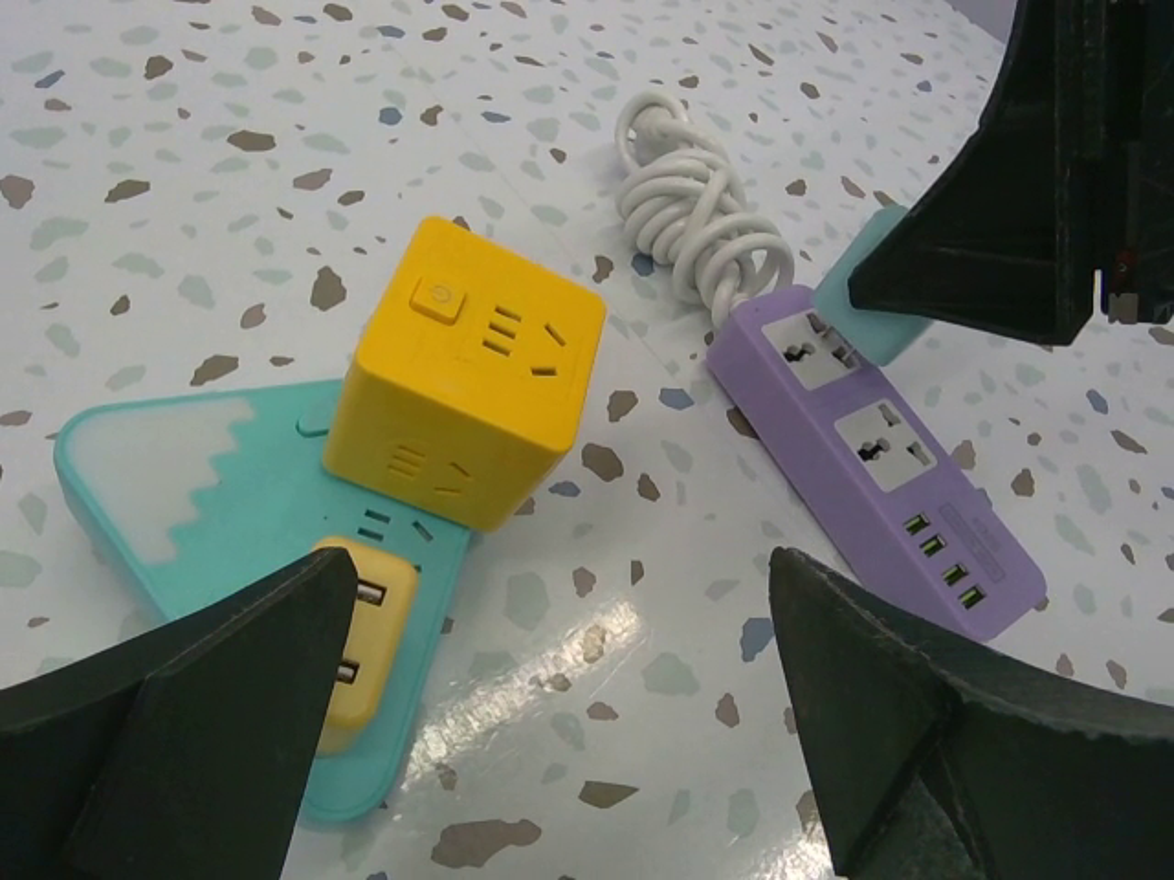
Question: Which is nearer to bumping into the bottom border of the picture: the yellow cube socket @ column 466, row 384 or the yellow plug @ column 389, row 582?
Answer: the yellow plug

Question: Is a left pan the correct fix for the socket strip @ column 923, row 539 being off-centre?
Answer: no

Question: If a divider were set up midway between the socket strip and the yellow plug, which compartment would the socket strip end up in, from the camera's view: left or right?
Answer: right

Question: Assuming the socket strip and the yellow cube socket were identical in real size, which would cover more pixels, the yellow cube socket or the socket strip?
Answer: the yellow cube socket

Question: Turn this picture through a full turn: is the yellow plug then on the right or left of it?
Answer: left

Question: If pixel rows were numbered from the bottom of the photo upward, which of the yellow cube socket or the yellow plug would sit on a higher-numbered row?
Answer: the yellow cube socket

